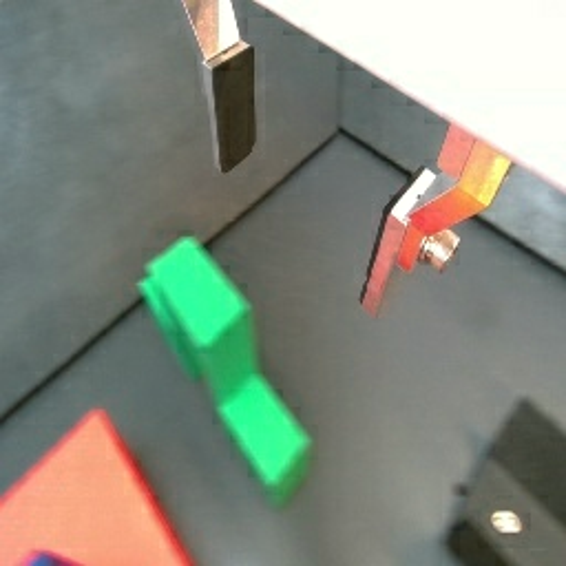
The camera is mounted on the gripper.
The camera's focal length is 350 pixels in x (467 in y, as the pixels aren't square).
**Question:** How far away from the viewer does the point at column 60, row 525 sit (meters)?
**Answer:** 0.185m.

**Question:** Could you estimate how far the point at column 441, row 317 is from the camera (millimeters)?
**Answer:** 307mm.

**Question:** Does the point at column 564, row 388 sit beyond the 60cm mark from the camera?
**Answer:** No.

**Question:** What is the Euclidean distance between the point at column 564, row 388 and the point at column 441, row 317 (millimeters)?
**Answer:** 97mm.

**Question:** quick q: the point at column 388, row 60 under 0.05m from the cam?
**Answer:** No.

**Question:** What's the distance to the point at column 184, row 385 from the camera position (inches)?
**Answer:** 11.2in.

